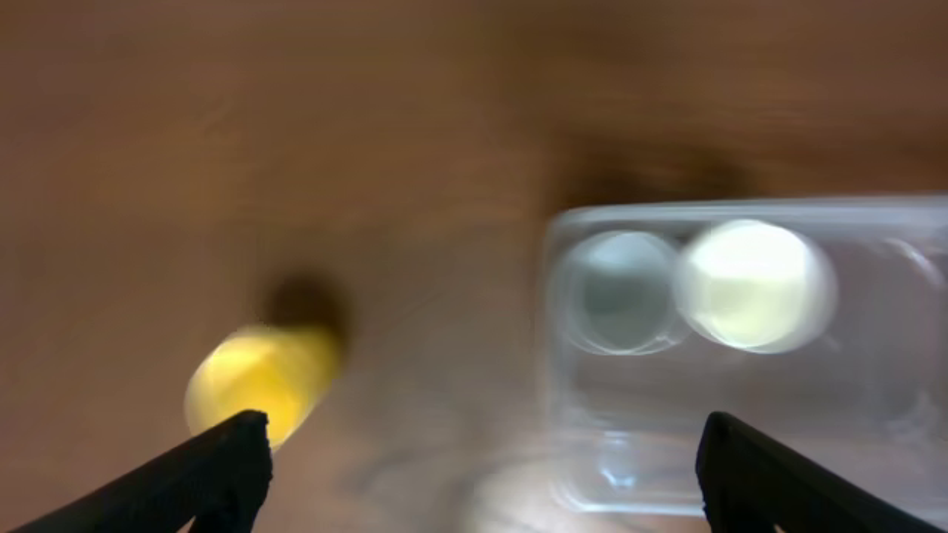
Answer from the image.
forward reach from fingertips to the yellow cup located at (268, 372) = 0.186 metres
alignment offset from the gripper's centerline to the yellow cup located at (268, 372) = Left 0.140 metres; down 0.133 metres
